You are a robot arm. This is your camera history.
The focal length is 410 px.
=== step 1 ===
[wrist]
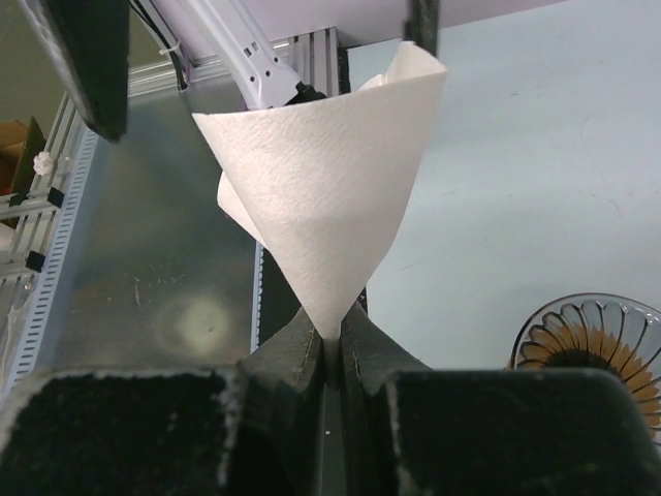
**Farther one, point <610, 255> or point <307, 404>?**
Point <610, 255>, I'd say.

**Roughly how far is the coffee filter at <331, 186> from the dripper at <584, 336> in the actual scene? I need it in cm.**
About 28.0 cm.

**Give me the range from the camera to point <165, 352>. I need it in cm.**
Somewhere near 53.7 cm.

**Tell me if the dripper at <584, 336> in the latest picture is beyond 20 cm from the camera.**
yep

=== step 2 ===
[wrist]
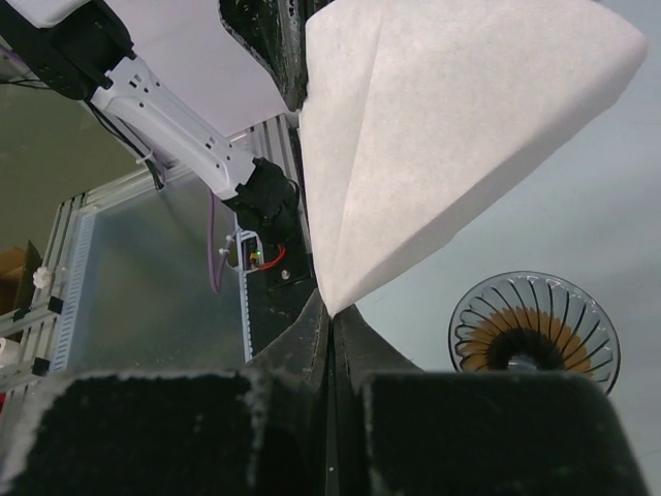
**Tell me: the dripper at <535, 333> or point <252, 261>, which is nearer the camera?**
Going with the dripper at <535, 333>.

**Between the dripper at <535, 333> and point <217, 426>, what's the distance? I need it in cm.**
Roughly 35.2 cm in a straight line.

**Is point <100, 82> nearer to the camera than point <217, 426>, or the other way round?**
Going with point <217, 426>.

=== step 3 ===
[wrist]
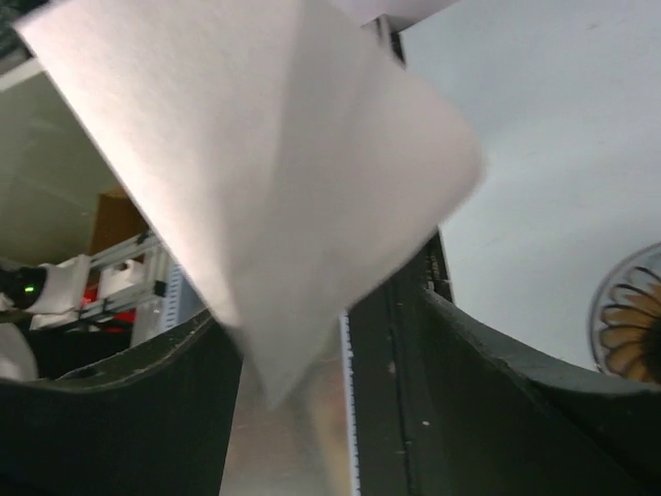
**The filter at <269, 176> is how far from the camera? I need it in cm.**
10.7 cm or so.

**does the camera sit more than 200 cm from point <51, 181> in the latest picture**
nope

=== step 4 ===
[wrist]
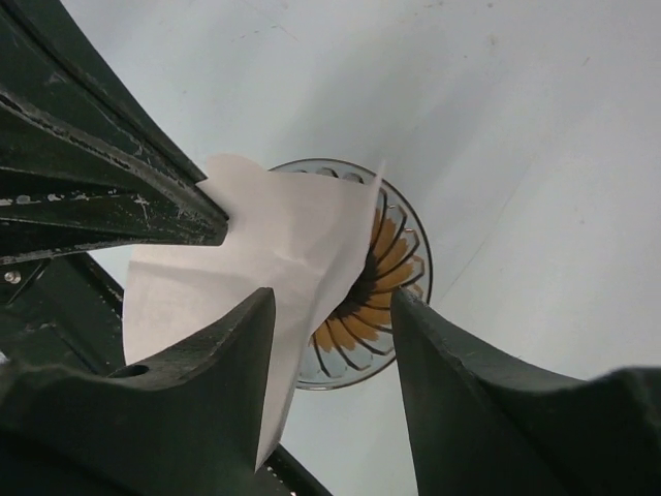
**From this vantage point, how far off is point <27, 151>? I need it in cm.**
I'd estimate 9.3 cm.

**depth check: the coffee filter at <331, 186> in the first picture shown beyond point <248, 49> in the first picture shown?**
nope

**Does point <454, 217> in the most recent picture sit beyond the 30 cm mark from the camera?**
yep

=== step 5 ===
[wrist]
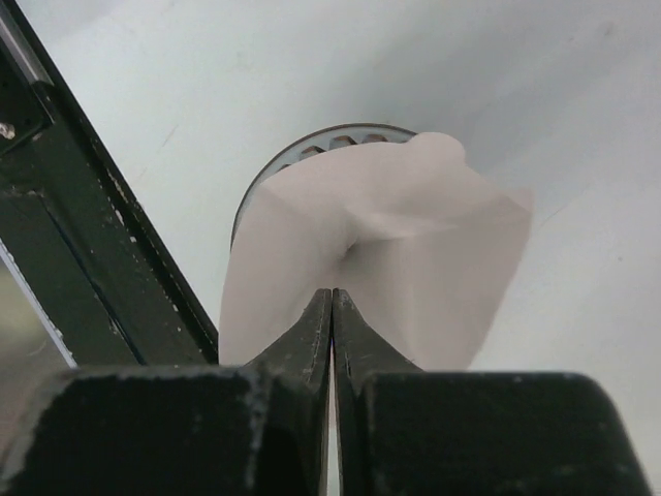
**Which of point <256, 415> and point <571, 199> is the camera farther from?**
point <571, 199>

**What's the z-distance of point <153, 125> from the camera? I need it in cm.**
Its depth is about 37.4 cm.

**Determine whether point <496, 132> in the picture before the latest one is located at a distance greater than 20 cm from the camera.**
yep

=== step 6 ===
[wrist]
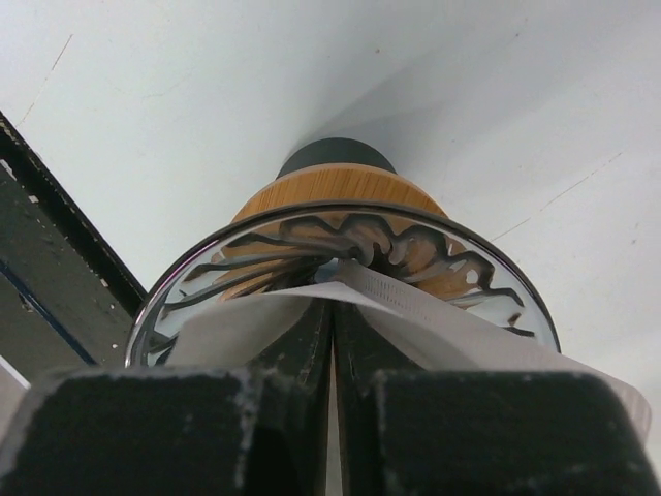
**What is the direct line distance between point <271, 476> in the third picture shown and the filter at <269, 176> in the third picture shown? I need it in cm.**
About 51.7 cm apart.

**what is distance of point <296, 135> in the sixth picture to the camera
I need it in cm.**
Close to 27.3 cm.

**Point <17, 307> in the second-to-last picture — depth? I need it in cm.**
Its depth is about 40.0 cm.

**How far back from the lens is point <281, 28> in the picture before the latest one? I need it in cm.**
The depth is 35.6 cm.

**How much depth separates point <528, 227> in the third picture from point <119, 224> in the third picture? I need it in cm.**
88.8 cm farther.

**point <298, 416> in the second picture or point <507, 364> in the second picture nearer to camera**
I'd say point <298, 416> in the second picture.

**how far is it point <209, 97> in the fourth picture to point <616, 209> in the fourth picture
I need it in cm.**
My estimate is 40.9 cm.

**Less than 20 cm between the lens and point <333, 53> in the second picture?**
yep

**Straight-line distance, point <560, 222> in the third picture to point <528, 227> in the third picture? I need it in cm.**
Around 3.3 cm, point to point.

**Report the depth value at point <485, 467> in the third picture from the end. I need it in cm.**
I'd estimate 6.4 cm.

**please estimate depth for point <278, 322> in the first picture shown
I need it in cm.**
About 51.5 cm.

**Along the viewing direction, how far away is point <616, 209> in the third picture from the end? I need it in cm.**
Somewhere near 36.6 cm.

